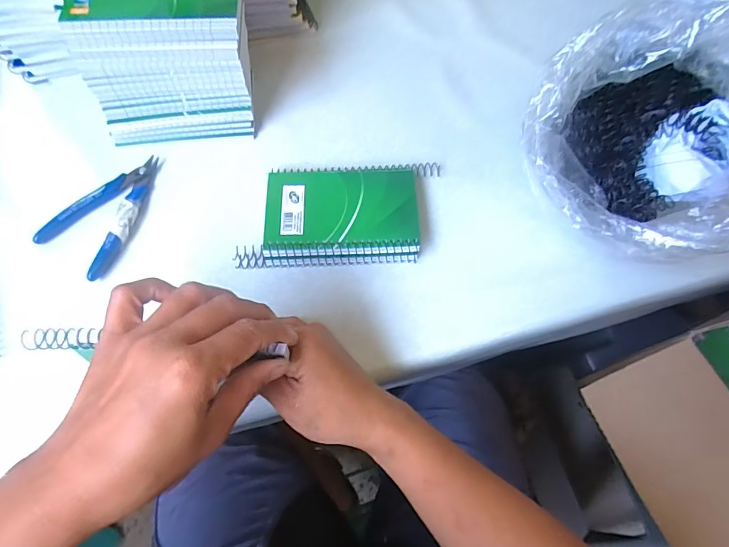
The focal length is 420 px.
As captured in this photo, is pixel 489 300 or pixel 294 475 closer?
pixel 489 300

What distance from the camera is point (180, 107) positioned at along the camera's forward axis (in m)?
0.389

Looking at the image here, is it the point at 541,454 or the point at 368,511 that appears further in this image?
the point at 541,454

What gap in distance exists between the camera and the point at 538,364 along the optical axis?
86.7cm

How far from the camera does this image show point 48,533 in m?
0.181

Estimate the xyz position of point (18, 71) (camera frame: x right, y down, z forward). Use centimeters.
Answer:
(-34.7, -20.3, 42.5)

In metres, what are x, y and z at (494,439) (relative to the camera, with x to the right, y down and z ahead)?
(0.142, 0.182, 0.463)

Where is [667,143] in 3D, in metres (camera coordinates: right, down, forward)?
(0.229, -0.098, 0.320)

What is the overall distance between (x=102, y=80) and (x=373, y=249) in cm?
26.8

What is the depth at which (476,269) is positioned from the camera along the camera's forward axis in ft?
1.201

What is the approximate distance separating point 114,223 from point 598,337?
0.807 meters

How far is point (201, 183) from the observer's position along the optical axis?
1.295ft

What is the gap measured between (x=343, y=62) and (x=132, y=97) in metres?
0.215

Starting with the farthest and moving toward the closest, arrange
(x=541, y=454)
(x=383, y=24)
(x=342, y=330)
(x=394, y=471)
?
(x=541, y=454)
(x=383, y=24)
(x=342, y=330)
(x=394, y=471)

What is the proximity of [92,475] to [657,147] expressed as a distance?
414 millimetres

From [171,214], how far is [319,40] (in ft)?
0.844

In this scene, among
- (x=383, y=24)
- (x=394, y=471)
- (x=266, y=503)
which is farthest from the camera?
(x=383, y=24)

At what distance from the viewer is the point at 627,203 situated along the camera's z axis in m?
0.327

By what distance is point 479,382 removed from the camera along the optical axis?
48.9 centimetres

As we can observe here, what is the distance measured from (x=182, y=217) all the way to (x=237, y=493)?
279mm

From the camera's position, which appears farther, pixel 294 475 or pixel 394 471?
pixel 294 475

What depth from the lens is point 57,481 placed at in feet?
0.590

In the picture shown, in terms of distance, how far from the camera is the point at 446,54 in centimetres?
46.5
